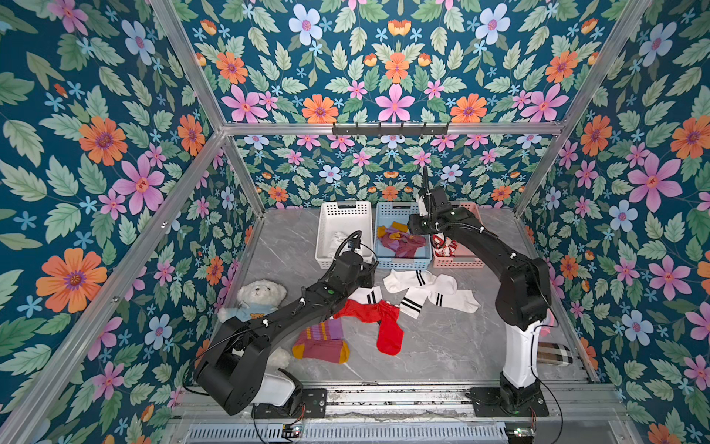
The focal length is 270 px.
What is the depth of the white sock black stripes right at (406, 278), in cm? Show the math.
True size ≈ 16.8 cm
Edges: (383, 284), (428, 272)
Apparent size = √((428 − 383)² + (284 − 272)²) = 47 px
Distance from the camera = focal length × true size / apparent size = 270 × 16.8 / 47 = 96.5 cm
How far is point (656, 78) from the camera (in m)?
0.660
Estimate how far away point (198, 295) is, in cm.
86.5
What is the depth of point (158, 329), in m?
0.711
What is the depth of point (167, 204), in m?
0.702
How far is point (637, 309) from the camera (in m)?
0.715
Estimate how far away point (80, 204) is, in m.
0.520
